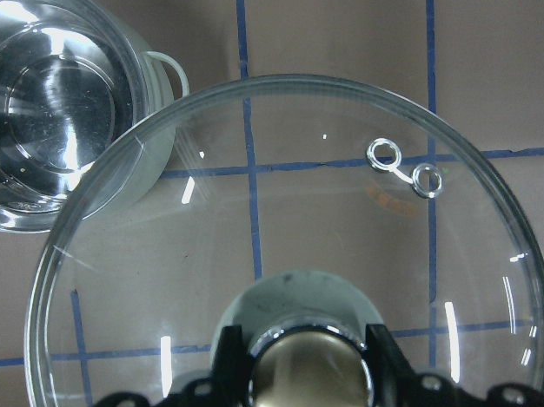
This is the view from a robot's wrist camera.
Question: how far apart the spot at pixel x=242, y=32 and the spot at pixel x=345, y=172
[A] 6 cm
[B] 3 cm
[C] 22 cm
[D] 11 cm
Answer: [C]

Question: Judging from the image, how far is the spot at pixel x=427, y=296 from the spot at pixel x=287, y=311?
[A] 46 cm
[B] 27 cm
Answer: [A]

Question: What depth does the camera see the spot at pixel x=222, y=50 at?
[A] 50 cm
[B] 83 cm
[C] 30 cm
Answer: [A]

Question: Tell me whether the spot at pixel x=345, y=172 is closer to the camera than the spot at pixel x=287, y=311.
[A] No
[B] Yes
Answer: [A]

